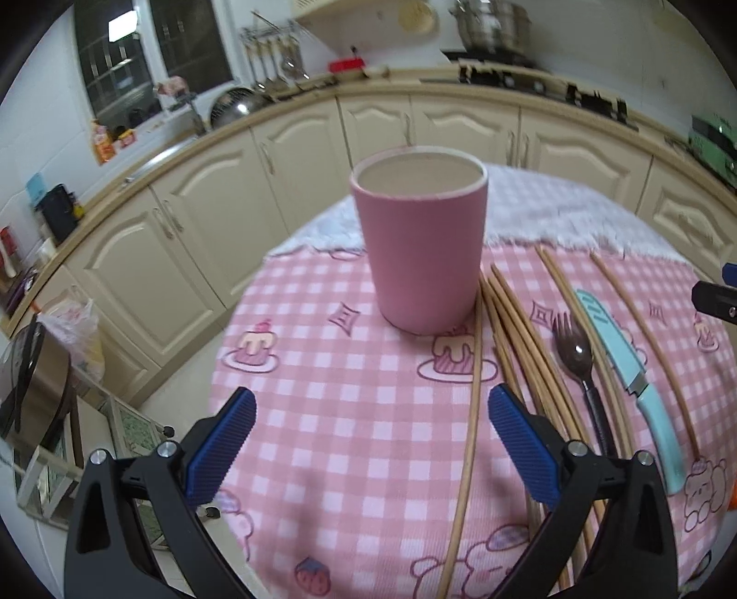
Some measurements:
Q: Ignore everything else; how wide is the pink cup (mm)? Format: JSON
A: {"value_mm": 71}
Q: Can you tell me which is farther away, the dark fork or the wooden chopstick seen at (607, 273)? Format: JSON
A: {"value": "wooden chopstick"}
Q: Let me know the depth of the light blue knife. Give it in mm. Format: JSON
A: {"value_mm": 167}
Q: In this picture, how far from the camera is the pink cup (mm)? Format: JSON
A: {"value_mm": 127}
